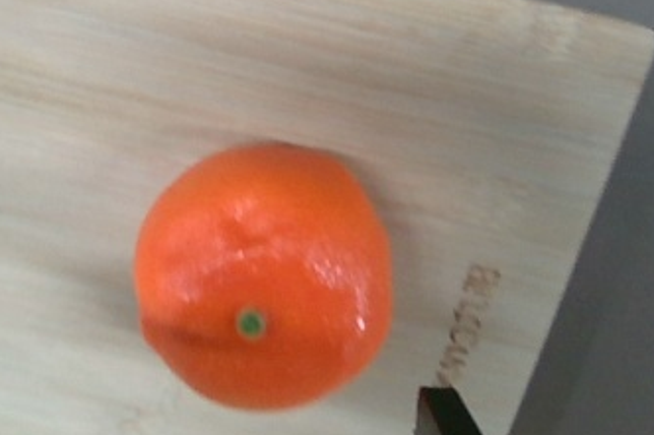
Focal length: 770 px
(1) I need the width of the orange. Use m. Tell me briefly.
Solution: Looks like 0.069 m.
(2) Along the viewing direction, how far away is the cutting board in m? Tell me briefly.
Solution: Around 0.239 m.
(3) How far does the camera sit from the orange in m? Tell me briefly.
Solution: The camera is 0.195 m from the orange.
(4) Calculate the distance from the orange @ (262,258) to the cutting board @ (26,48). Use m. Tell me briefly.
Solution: My estimate is 0.103 m.
